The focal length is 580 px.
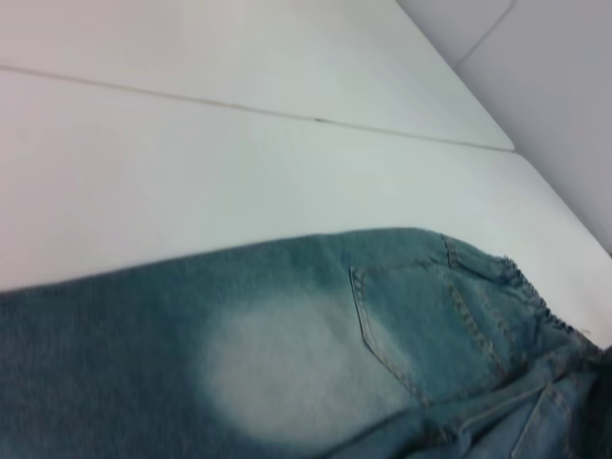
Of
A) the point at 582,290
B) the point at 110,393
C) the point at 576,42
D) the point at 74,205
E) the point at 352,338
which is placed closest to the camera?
the point at 110,393

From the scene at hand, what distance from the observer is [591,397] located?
1.557ft

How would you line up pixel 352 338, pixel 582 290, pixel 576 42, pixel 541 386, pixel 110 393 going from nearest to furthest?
pixel 110 393, pixel 352 338, pixel 541 386, pixel 582 290, pixel 576 42

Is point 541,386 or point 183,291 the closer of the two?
point 183,291

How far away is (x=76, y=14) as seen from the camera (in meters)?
0.42

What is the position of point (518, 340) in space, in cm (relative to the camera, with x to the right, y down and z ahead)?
(18.3, 9.0, 49.1)

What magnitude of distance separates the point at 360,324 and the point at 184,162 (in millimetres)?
158

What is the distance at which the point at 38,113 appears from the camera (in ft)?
1.10

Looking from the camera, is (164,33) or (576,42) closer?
(164,33)

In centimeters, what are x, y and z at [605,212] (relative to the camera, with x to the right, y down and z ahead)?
(44.3, -3.0, 85.0)

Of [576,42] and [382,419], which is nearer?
[382,419]

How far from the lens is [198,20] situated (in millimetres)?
532

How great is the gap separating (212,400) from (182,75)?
0.896 feet

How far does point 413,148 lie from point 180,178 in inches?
13.57

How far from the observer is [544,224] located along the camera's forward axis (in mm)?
744

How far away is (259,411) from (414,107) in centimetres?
53.6

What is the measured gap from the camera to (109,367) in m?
0.26

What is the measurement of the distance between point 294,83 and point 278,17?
0.13 metres

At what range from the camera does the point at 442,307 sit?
0.46 meters

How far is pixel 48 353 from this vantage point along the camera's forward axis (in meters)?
0.24

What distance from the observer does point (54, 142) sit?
0.33m

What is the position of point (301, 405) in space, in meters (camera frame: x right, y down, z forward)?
(0.001, 0.092, 0.311)

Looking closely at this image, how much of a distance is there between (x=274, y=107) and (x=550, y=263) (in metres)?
0.37
